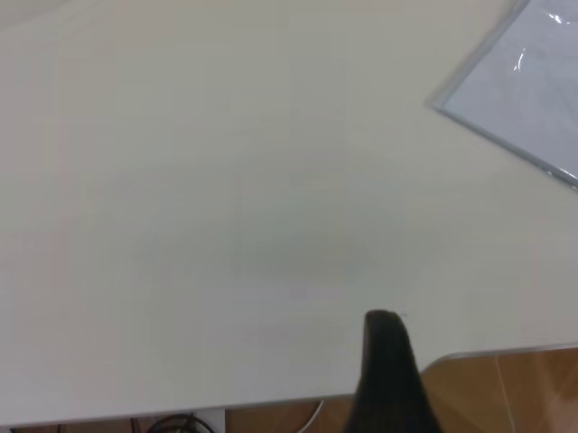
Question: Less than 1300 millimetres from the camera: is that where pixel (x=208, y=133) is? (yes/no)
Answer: Yes.

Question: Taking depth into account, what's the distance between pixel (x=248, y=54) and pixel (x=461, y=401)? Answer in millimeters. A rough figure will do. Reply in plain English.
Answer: Pixel (x=248, y=54) and pixel (x=461, y=401) are 890 millimetres apart.

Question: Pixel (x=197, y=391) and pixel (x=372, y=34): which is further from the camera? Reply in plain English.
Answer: Comparing pixel (x=197, y=391) with pixel (x=372, y=34), the object at greater depth is pixel (x=372, y=34).

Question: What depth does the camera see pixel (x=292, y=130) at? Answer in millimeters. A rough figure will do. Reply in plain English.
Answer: Measured from the camera, pixel (x=292, y=130) is 563 millimetres away.

